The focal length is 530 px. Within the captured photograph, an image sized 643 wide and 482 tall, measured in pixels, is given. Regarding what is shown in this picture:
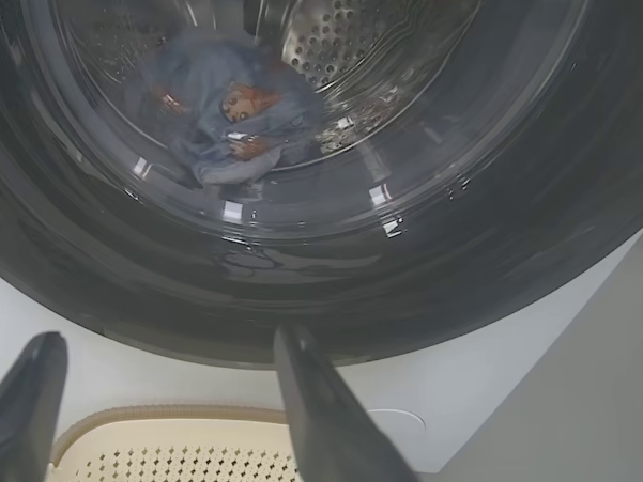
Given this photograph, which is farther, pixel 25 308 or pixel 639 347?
pixel 639 347

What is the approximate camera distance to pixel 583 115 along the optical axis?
1.038ft

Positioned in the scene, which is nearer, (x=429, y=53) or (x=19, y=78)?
(x=19, y=78)

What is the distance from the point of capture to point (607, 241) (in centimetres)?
35.3

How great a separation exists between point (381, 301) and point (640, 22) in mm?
193

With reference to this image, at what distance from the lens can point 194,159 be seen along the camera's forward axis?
1.205ft

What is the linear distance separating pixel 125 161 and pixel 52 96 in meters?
0.061

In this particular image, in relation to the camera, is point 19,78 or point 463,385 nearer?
point 19,78

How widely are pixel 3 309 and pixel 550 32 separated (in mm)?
379

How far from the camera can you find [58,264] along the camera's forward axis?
0.938 feet

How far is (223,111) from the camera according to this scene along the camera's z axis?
1.240 ft

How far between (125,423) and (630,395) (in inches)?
28.07

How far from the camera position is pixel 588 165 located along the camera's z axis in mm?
325

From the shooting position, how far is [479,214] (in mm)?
342

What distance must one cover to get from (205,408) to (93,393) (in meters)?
0.096

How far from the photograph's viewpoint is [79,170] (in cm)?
27.9

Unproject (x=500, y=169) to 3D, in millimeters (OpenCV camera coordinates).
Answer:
(101, -42, 340)

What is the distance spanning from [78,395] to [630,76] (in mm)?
425

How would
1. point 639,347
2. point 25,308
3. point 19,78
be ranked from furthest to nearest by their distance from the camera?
1. point 639,347
2. point 25,308
3. point 19,78

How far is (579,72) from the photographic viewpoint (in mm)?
309

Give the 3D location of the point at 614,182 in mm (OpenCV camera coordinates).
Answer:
(157, -32, 331)

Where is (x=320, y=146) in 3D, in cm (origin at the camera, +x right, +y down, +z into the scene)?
(-0.2, -6.9, 40.0)

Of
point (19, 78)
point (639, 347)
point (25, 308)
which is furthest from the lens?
point (639, 347)
